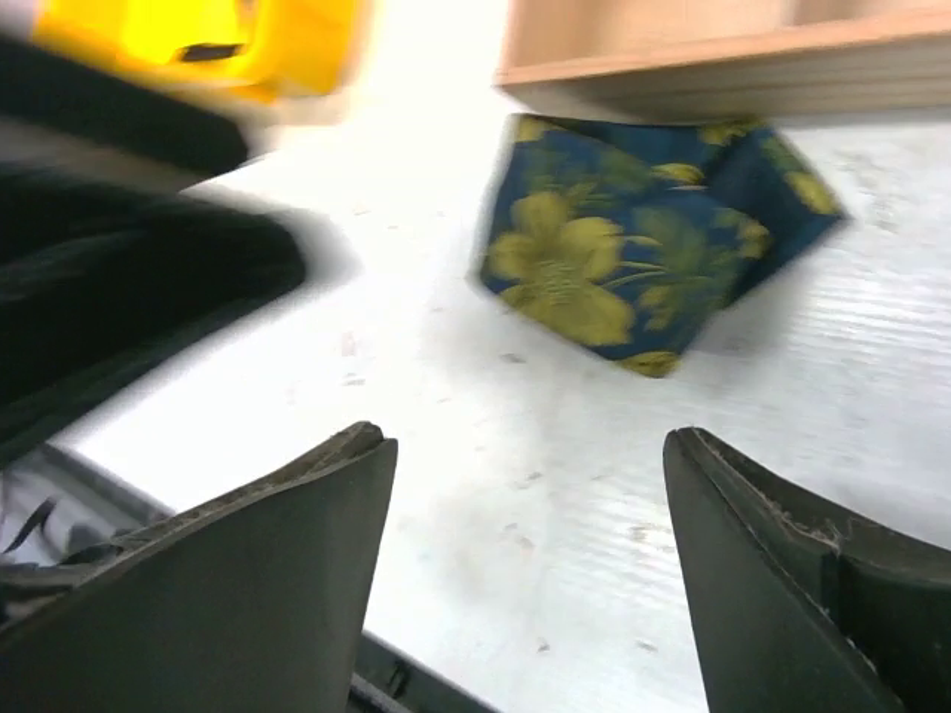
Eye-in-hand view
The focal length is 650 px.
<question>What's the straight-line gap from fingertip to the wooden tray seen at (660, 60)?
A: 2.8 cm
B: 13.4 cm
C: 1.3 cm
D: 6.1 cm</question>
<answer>B</answer>
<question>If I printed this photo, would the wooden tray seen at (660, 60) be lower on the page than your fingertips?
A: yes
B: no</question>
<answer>B</answer>
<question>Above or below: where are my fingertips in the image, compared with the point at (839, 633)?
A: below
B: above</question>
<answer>B</answer>
